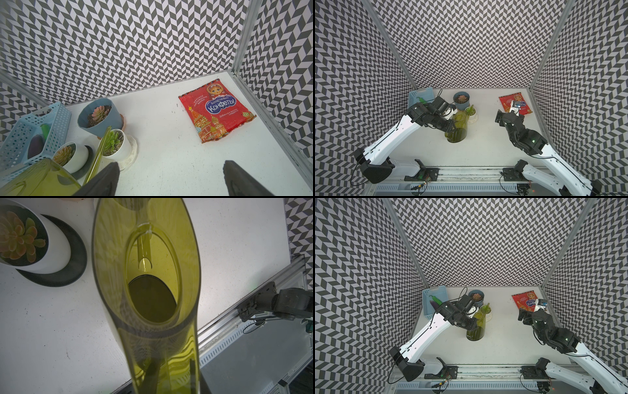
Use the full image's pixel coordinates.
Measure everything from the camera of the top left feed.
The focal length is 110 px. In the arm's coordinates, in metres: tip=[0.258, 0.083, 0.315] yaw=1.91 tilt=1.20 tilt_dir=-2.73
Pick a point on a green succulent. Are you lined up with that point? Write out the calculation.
Green succulent: at (112, 140)
Going straight down, the gripper lands at: (186, 195)
Error right in the picture ≈ -0.224 m
Error up in the picture ≈ 0.129 m
Picture right, in the arm's axes = (cos(yaw), sin(yaw)) = (cos(1.91), sin(1.91)) = (-0.333, 0.943)
Picture up, in the arm's axes = (-sin(yaw), cos(yaw)) = (-0.943, -0.333)
Move = error right × picture right + error up × picture up = -0.224 × (-0.333, 0.943) + 0.129 × (-0.943, -0.333) = (-0.047, -0.254) m
New position = tip + move = (0.258, 0.083) + (-0.047, -0.254) = (0.211, -0.171) m
Distance to move = √((-0.047)² + (-0.254)²) = 0.258 m
Lined up (within 0.02 m)? 0.258 ≥ 0.02, so no
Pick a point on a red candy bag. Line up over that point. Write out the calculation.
Red candy bag: at (214, 109)
Going straight down, the gripper lands at: (186, 195)
Error right in the picture ≈ 0.145 m
Error up in the picture ≈ 0.239 m
Picture right, in the arm's axes = (cos(yaw), sin(yaw)) = (cos(1.91), sin(1.91)) = (-0.333, 0.943)
Picture up, in the arm's axes = (-sin(yaw), cos(yaw)) = (-0.943, -0.333)
Move = error right × picture right + error up × picture up = 0.145 × (-0.333, 0.943) + 0.239 × (-0.943, -0.333) = (-0.274, 0.057) m
New position = tip + move = (0.258, 0.083) + (-0.274, 0.057) = (-0.016, 0.140) m
Distance to move = √((-0.274)² + 0.057²) = 0.280 m
Lined up already (within 0.02 m)? 0.280 ≥ 0.02, so no
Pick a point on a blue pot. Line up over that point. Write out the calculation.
Blue pot: at (101, 124)
Going straight down, the gripper lands at: (186, 195)
Error right in the picture ≈ -0.278 m
Error up in the picture ≈ 0.185 m
Picture right, in the arm's axes = (cos(yaw), sin(yaw)) = (cos(1.91), sin(1.91)) = (-0.333, 0.943)
Picture up, in the arm's axes = (-sin(yaw), cos(yaw)) = (-0.943, -0.333)
Move = error right × picture right + error up × picture up = -0.278 × (-0.333, 0.943) + 0.185 × (-0.943, -0.333) = (-0.082, -0.324) m
New position = tip + move = (0.258, 0.083) + (-0.082, -0.324) = (0.176, -0.241) m
Distance to move = √((-0.082)² + (-0.324)²) = 0.334 m
Lined up already (within 0.02 m)? 0.334 ≥ 0.02, so no
